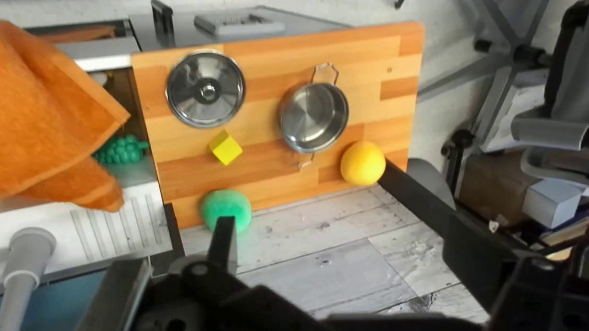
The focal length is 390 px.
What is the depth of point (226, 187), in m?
0.552
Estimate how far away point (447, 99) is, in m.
1.407
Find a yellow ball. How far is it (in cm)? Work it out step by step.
Location: (363, 159)
Edge pixels: (350, 182), (375, 145)
Size in pixels = sqrt((375 - 350)**2 + (182 - 145)**2) = 45 px
Real size ~ 6.8 cm
Depth = focal length * real size / size in pixels = 390 * 6.8 / 45 = 58.9 cm
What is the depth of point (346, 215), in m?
0.574
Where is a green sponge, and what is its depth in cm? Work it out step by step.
Location: (225, 203)
Edge pixels: (201, 211), (251, 211)
Size in pixels = 251 - 201 = 50 px
Real size ~ 6.8 cm
Depth = focal length * real size / size in pixels = 390 * 6.8 / 50 = 53.0 cm
